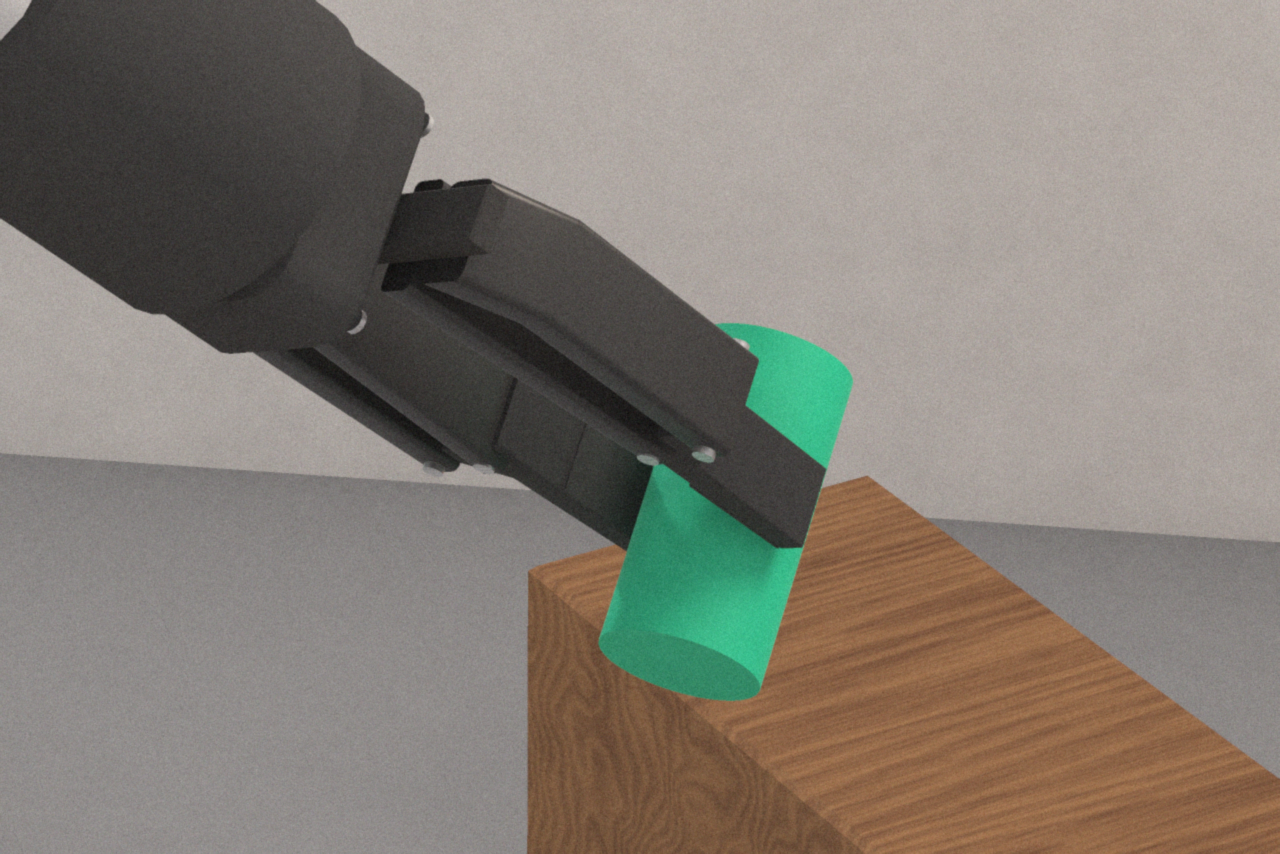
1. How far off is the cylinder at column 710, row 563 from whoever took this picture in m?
1.07 m.
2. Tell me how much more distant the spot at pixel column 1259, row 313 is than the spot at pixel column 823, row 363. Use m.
2.15 m.
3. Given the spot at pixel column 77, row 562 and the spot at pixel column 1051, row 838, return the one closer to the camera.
The spot at pixel column 1051, row 838.
